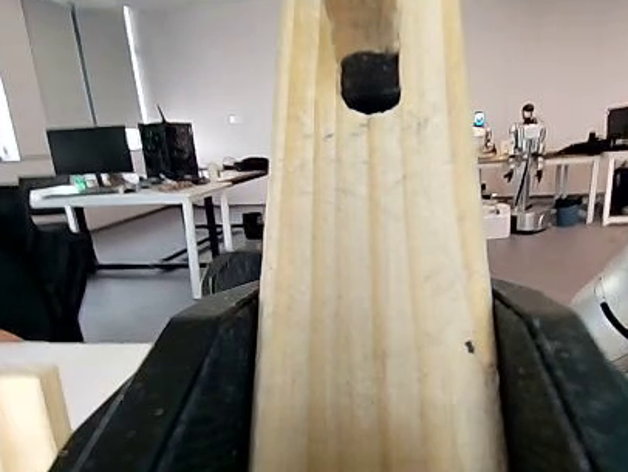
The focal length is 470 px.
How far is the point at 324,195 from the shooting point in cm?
8.3

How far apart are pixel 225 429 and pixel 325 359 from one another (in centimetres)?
1.8

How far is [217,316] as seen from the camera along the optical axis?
2.88 inches

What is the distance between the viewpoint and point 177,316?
0.075 m

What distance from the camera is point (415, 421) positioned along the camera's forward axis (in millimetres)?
68

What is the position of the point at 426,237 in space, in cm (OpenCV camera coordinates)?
(1.9, 0.0, 7.8)

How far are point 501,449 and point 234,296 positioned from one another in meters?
0.051

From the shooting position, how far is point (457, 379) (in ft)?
0.227

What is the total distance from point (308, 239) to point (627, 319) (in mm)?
353

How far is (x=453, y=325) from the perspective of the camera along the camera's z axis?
0.237 ft

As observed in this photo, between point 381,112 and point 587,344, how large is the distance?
2.05 inches

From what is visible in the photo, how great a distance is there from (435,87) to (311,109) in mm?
23

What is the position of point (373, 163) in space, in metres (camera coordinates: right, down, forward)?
(0.011, -0.013, 0.083)

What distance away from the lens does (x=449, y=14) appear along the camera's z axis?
3.55 inches

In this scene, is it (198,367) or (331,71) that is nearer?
(198,367)

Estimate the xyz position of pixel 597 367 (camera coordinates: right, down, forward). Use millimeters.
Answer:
(36, 17, 56)

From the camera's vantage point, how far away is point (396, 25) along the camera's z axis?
8.1 cm

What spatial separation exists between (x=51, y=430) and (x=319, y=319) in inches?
9.61

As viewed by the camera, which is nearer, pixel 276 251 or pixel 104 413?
pixel 104 413

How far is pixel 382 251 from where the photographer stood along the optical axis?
78 mm
